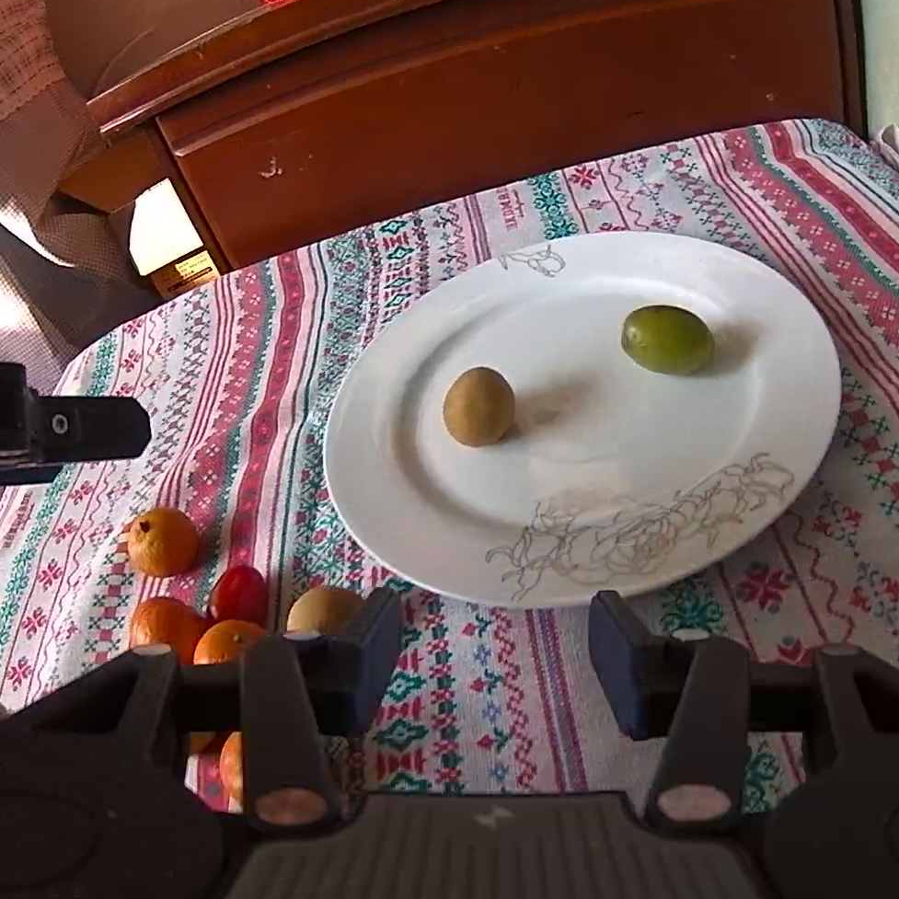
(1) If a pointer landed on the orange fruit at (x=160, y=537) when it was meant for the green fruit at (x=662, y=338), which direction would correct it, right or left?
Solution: right
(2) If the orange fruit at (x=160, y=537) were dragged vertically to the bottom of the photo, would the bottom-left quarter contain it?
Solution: yes
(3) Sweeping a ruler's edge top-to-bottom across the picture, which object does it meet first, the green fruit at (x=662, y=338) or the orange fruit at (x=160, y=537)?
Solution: the green fruit
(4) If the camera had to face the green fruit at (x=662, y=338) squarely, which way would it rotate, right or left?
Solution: right
